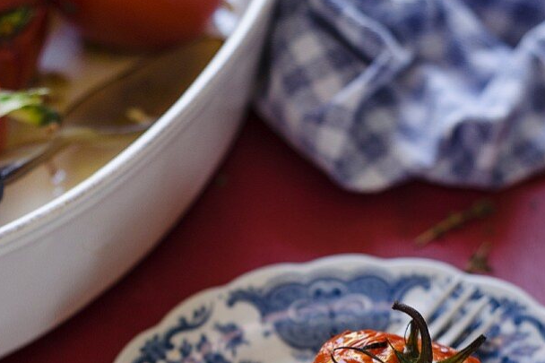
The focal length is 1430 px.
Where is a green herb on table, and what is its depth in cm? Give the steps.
Position in the image: (456, 220)
Edges: (415, 242), (493, 202)
Size in pixels = √((493 - 415)² + (242 - 202)²) = 88 px
True size ≈ 3.7 cm
Distance from the camera = focal length · true size / size in pixels = 1430 · 3.7 / 88 = 60.1 cm
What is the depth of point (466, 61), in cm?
64.8
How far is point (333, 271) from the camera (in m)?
0.549
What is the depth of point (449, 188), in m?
0.621
